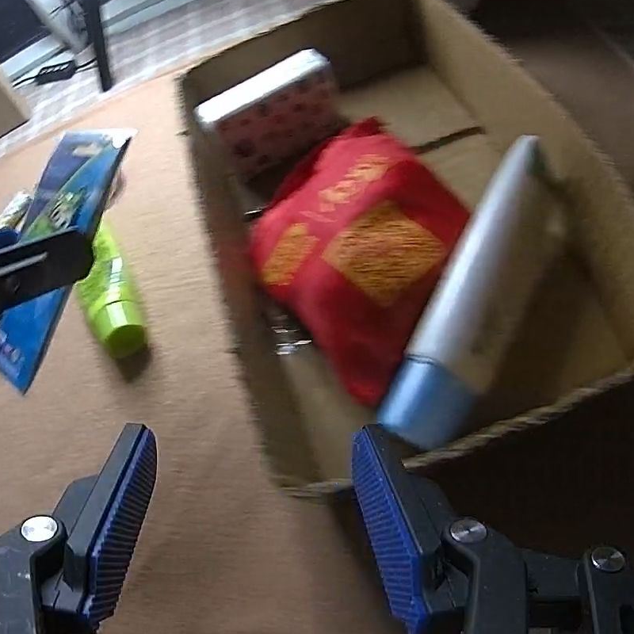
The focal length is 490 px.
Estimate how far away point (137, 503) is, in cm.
9.8
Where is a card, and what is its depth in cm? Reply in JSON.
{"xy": [71, 188], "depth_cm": 18.2}
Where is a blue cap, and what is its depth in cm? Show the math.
Position in the image: (425, 403)
Edges: (408, 442), (446, 366)
Apparent span = √((446 - 408)² + (442 - 366)²) = 85 px
Real span ≈ 3.1 cm
Depth = focal length · real span / apparent span = 490 · 3.1 / 85 = 17.9 cm
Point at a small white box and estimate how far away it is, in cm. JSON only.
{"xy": [273, 116], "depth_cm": 25.9}
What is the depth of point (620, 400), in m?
0.174
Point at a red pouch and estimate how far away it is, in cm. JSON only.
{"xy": [352, 252], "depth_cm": 19.6}
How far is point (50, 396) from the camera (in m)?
0.296
